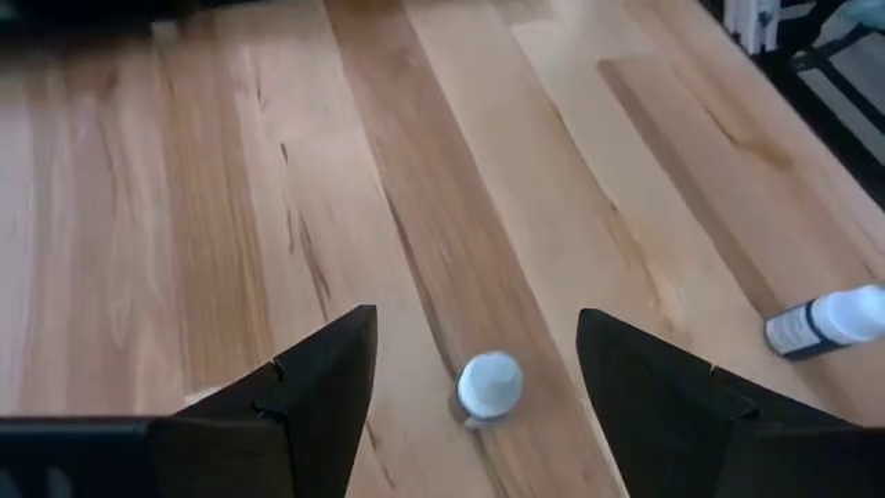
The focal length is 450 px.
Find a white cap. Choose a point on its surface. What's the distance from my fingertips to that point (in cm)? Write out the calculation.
Where the fingertips would meet: pixel (487, 332), depth: about 11.0 cm
White cap: pixel (490, 381), depth: about 12.0 cm
Forward = object depth - fingertip depth = 12.0 - 11.0 = 1.0 cm
Right of the fingertips: about 0.2 cm
Down from the fingertips: about 1.5 cm
Total distance = sqrt(forward^2 + right^2 + down^2) = sqrt(1.0^2 + 0.2^2 + 1.5^2) = 1.8 cm
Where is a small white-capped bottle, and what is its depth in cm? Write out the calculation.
Location: (837, 320)
Opposite edges: (821, 297), (836, 349)
Size in pixels = sqrt((836 - 821)^2 + (349 - 297)^2) = 54 px
True size: about 1.9 cm
Distance = focal length * true size / size in pixels = 450 * 1.9 / 54 = 15.8 cm
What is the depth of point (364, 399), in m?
0.094
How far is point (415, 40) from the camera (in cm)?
24.2
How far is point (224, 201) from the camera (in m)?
0.188
